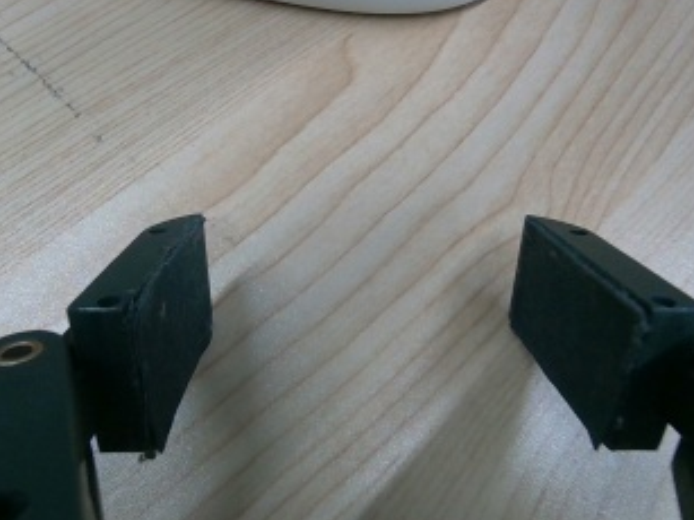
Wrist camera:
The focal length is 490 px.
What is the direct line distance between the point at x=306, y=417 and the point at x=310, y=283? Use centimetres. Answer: 3
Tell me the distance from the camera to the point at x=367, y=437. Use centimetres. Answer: 10
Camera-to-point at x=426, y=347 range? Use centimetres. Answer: 10
